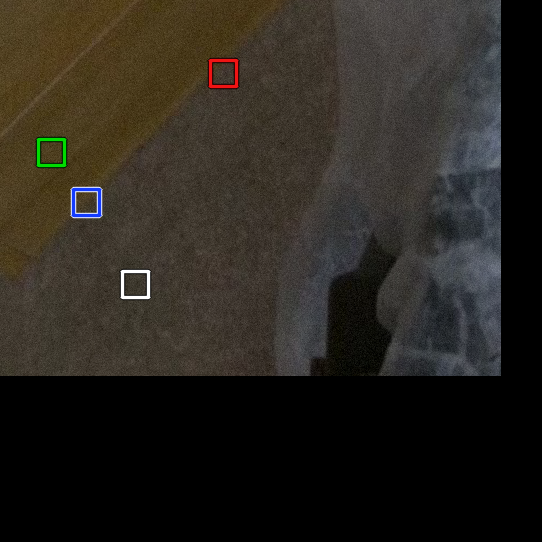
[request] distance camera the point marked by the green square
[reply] Roughly 14.7 inches from the viewpoint.
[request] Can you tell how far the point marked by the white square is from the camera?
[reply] I'd estimate 15.4 inches.
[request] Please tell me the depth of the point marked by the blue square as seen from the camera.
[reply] Maybe 16.4 inches.
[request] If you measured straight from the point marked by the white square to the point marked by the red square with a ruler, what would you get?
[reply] Just about 5.2 inches.
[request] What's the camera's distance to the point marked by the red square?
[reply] Roughly 16.4 inches from the viewpoint.
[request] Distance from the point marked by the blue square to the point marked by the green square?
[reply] Straight line: 2.0 inches.
